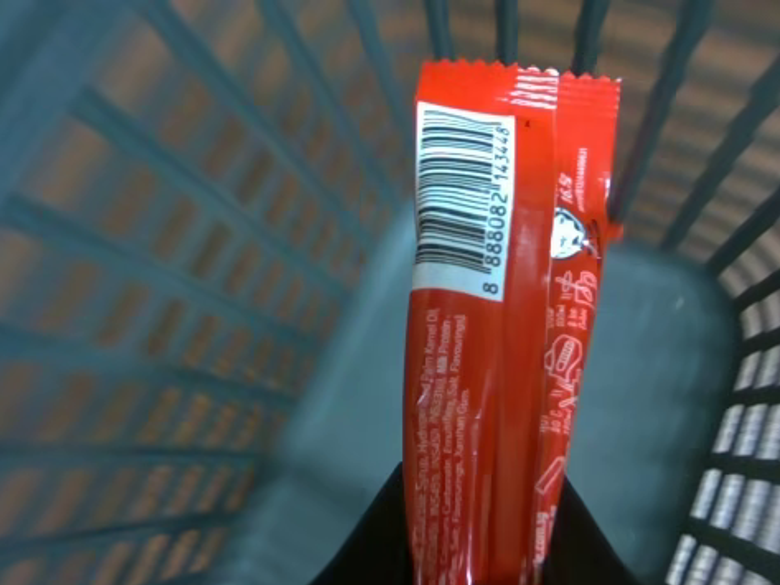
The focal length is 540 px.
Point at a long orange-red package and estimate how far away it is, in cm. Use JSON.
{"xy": [518, 231], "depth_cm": 6.4}
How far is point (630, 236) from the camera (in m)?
0.33
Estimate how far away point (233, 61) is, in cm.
19.4
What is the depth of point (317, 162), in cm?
26.1
